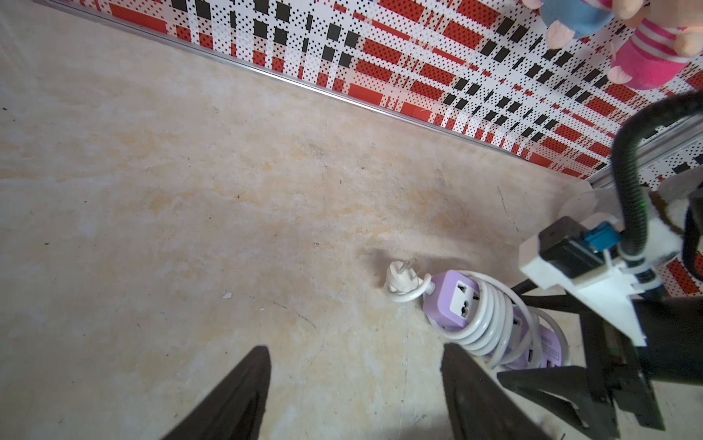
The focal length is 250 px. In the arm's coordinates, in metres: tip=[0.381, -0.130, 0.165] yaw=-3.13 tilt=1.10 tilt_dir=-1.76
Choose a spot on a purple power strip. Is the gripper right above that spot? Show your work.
Purple power strip: pixel (450, 306)
Where the gripper would land: (292, 379)
Gap right in the picture ≈ 0.149 m
Gap up in the picture ≈ 0.061 m
Picture right, in the arm's axes = (cos(yaw), sin(yaw)) = (cos(-3.13), sin(-3.13)) = (-1.000, -0.012)
Picture up, in the arm's axes = (-sin(yaw), cos(yaw)) = (0.012, -1.000)
Move = gap right × picture right + gap up × picture up = 0.149 × (-1.000, -0.012) + 0.061 × (0.012, -1.000) = (-0.148, -0.063) m
New position = tip + move = (0.381, -0.130) + (-0.148, -0.063) = (0.233, -0.193) m
Distance to move = √((-0.148)² + (-0.063)²) = 0.161 m
Lined up (within 0.02 m)? 0.161 ≥ 0.02, so no
